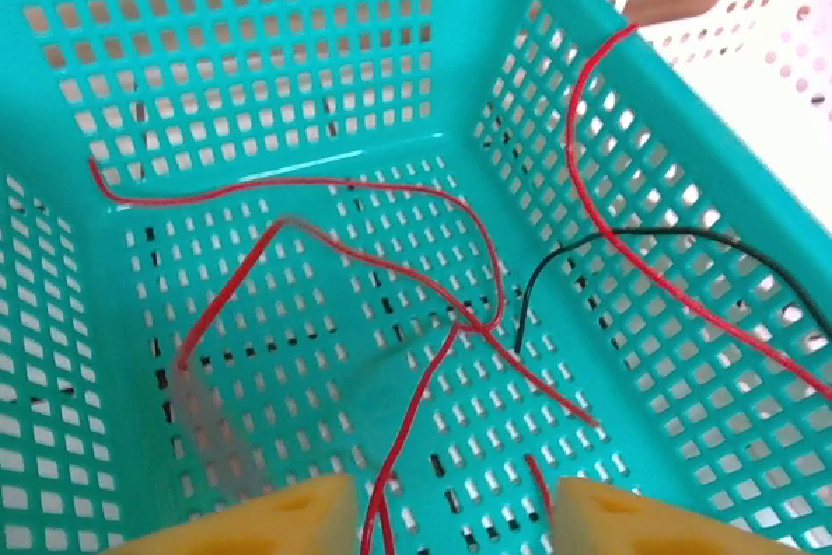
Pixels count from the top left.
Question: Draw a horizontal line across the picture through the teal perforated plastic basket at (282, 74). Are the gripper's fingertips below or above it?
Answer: below

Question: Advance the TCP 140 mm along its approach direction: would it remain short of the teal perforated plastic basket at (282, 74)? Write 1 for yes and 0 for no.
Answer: 1

